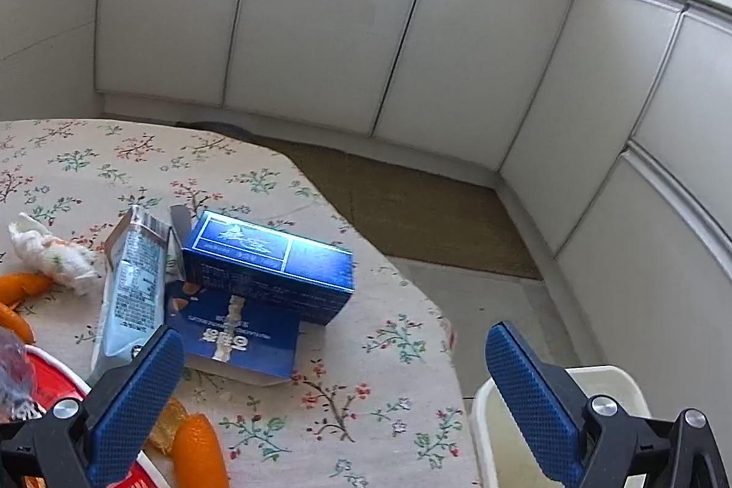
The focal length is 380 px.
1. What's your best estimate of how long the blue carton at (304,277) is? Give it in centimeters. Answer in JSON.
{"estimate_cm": 10.9}
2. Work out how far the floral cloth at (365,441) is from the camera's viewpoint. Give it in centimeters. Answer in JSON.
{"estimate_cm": 20.1}
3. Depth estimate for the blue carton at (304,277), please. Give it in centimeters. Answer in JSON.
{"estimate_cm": 22.7}
